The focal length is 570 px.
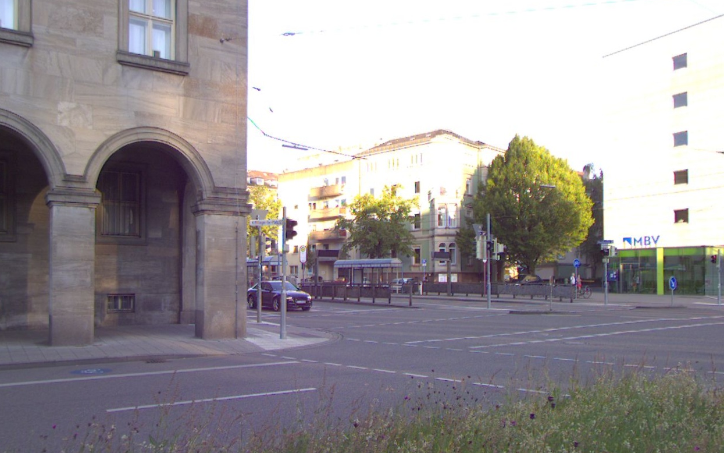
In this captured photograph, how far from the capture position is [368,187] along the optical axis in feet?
246

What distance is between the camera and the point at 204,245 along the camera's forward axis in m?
14.5

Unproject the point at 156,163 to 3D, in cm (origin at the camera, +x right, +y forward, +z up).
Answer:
(-633, 1721, 186)

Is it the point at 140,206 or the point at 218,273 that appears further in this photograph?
the point at 140,206

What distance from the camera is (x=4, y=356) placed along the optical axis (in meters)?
10.3

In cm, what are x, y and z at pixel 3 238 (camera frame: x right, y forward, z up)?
(-970, 1459, -28)

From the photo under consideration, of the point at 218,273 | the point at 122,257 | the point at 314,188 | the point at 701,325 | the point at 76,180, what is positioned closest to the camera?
the point at 76,180

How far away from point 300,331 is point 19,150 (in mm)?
9181

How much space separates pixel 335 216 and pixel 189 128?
60411mm

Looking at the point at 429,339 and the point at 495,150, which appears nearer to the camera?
the point at 429,339

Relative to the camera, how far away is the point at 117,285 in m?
16.3

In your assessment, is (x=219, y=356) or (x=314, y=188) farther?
(x=314, y=188)

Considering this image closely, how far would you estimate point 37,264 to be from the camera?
592 inches

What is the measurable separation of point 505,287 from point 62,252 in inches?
1312

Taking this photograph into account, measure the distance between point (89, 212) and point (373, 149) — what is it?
2226 inches

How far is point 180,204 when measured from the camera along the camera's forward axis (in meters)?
17.5

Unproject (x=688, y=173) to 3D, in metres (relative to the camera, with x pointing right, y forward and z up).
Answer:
(28.24, 53.65, 4.34)

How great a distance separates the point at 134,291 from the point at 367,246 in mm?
47613

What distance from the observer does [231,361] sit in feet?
35.3

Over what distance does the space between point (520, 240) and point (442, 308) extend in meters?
33.6

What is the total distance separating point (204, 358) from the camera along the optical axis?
11.2m

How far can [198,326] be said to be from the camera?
14468 mm

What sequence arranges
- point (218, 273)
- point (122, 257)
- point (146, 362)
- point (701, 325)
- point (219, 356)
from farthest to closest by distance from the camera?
point (701, 325), point (122, 257), point (218, 273), point (219, 356), point (146, 362)
